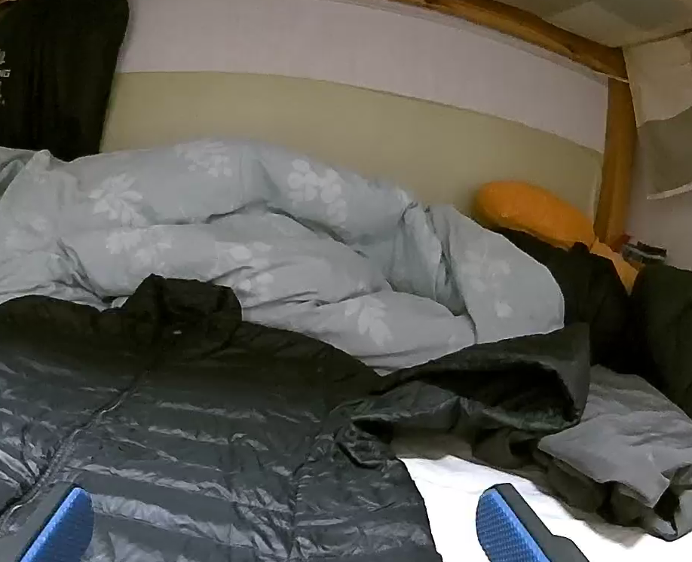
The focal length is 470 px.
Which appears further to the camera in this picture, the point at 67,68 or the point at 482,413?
the point at 67,68

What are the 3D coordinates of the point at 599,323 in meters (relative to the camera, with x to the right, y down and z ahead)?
(0.537, 0.069, 0.870)

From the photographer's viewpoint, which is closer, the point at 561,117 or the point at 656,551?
the point at 656,551

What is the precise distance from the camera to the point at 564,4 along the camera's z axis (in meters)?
0.934

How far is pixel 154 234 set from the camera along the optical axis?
66.8cm

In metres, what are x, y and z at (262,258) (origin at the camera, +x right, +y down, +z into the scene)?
(-0.118, -0.034, 0.655)

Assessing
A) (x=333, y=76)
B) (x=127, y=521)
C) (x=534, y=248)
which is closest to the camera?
(x=127, y=521)

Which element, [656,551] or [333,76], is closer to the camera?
[656,551]

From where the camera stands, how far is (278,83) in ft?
3.766

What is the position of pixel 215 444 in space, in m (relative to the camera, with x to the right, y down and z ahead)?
(-0.107, 0.134, 0.352)

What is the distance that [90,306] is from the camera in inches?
22.94

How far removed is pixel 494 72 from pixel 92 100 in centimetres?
110.8

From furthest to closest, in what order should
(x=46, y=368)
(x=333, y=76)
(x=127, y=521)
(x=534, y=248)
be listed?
(x=333, y=76) > (x=534, y=248) > (x=46, y=368) > (x=127, y=521)

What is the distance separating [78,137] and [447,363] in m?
1.134

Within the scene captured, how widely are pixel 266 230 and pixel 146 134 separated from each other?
635 mm

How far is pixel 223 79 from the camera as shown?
1130 millimetres

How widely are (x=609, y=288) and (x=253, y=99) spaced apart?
0.975 meters

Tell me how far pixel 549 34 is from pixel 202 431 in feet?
4.463

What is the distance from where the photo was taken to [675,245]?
97.8 cm

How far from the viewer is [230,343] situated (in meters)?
0.576

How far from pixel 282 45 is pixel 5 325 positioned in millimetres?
987

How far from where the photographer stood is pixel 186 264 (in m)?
0.641

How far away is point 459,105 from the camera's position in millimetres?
1202
